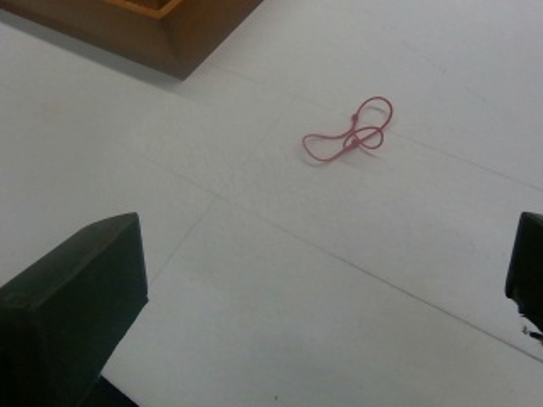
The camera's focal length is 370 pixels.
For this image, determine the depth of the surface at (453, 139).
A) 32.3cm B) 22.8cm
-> B) 22.8cm
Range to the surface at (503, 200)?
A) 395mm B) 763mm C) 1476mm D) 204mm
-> D) 204mm
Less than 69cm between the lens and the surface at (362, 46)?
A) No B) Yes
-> B) Yes
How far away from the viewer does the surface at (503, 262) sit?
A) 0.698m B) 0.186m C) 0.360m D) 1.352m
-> B) 0.186m
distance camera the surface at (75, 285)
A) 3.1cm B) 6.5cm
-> B) 6.5cm
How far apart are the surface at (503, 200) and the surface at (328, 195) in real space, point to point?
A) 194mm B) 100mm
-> B) 100mm
